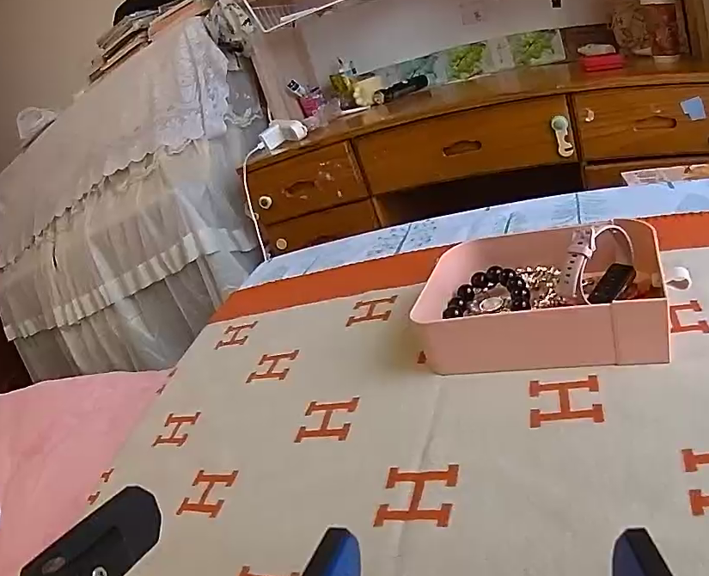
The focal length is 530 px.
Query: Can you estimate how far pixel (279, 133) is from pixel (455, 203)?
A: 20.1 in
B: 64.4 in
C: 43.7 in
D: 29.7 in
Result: A
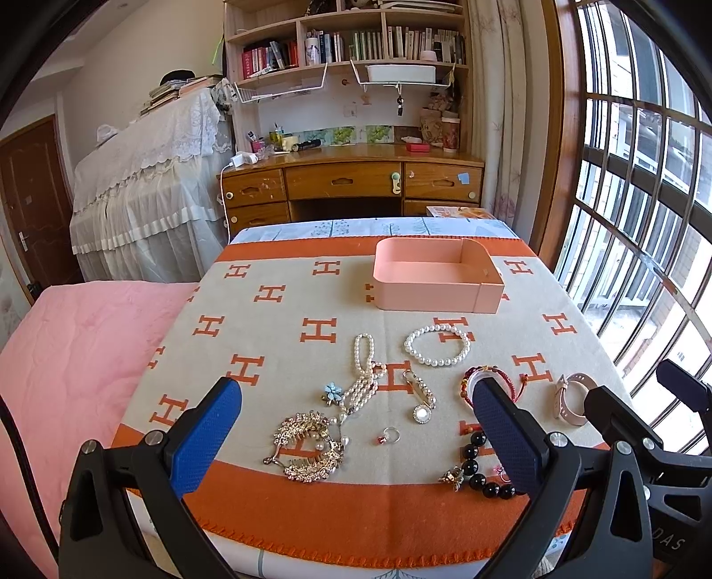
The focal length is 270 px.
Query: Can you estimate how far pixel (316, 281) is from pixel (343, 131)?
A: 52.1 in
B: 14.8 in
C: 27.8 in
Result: A
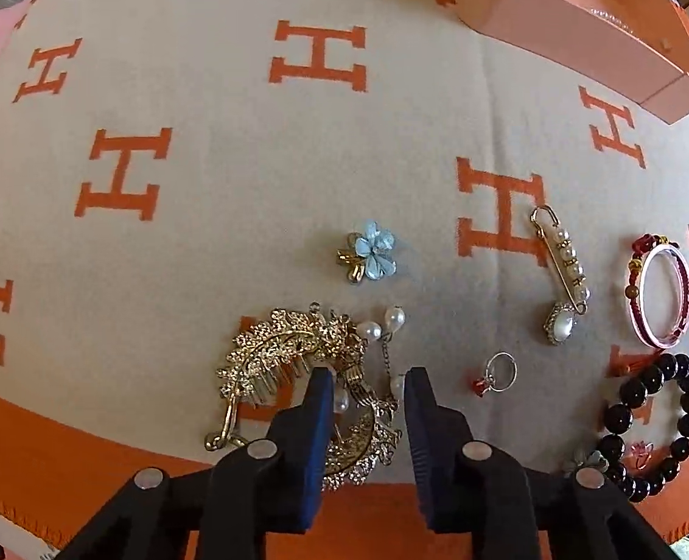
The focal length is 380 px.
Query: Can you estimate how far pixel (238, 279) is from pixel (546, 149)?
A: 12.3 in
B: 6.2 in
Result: B
